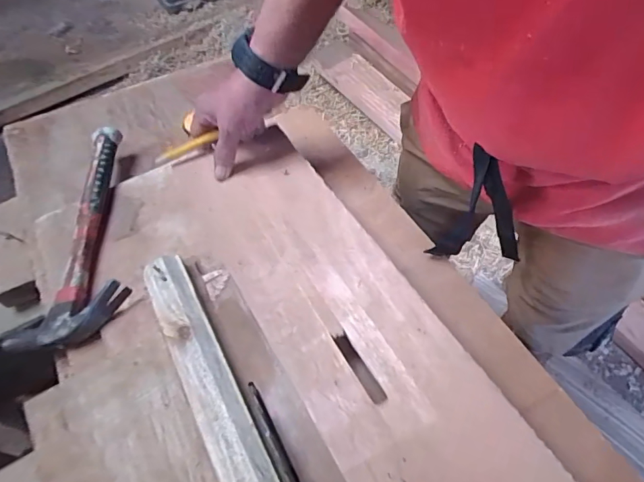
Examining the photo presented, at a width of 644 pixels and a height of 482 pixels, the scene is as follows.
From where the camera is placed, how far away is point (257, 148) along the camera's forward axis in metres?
0.567

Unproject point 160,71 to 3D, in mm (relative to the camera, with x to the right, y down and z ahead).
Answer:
(-671, -715, 1926)

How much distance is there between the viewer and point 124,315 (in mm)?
520

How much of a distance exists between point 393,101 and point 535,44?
1466mm

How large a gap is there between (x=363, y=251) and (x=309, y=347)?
0.392 feet

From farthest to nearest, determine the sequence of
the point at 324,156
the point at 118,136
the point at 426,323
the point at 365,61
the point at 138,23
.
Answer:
the point at 138,23 → the point at 365,61 → the point at 118,136 → the point at 324,156 → the point at 426,323

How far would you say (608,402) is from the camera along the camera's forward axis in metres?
0.978

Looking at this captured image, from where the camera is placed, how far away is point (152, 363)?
47.9cm

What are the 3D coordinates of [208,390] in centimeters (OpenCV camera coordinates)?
(-10.3, 13.8, 41.9)

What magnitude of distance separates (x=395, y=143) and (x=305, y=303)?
3.947 feet

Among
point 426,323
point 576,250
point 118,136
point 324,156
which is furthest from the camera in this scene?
point 118,136

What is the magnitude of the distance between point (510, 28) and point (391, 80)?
1.513m

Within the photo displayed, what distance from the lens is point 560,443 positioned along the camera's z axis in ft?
1.330

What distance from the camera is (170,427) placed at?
0.441 m

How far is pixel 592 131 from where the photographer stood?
24.5 cm

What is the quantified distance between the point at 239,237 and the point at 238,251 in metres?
0.018

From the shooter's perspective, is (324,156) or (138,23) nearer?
(324,156)

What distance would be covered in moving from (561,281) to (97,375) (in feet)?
1.770

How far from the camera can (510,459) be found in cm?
33.9

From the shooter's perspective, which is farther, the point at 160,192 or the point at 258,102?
the point at 160,192

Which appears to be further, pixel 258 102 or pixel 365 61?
pixel 365 61

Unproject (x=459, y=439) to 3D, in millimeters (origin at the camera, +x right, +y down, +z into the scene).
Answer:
(112, 162, 354)

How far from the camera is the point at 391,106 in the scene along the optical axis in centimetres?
160.0
